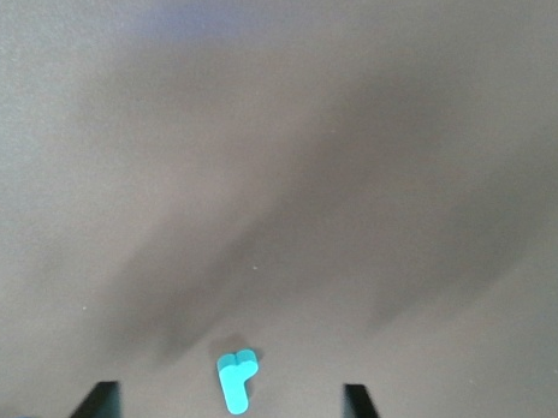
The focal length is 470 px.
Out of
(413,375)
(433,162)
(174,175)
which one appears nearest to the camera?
(174,175)

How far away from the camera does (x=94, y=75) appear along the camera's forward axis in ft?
0.492

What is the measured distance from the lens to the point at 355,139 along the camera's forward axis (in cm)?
17.7

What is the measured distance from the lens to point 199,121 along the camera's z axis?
0.162 meters

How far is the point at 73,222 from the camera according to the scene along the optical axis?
16.1 centimetres

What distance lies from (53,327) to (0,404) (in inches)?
1.57

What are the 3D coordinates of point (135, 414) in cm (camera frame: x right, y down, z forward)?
(-6.0, 8.7, 18.9)

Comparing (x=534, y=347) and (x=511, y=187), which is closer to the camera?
(x=511, y=187)

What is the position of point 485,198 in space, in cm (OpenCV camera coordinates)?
(8.7, -0.4, 19.8)

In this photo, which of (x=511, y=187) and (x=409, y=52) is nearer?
(x=409, y=52)

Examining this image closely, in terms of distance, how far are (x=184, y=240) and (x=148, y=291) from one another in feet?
0.080

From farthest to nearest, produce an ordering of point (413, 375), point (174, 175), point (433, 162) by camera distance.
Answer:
point (413, 375) → point (433, 162) → point (174, 175)

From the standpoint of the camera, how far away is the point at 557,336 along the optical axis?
0.232 meters

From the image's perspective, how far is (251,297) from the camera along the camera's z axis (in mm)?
186

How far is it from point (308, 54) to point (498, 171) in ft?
0.310

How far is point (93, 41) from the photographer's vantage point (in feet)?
0.483

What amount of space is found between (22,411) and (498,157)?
21.8 centimetres

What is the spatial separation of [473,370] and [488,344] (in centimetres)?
1.6

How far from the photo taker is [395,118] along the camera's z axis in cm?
17.8

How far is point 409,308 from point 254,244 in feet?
0.257

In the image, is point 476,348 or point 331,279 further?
point 476,348

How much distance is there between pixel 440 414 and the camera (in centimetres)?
23.0

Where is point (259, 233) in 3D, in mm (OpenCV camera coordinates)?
(-8, 10, 179)
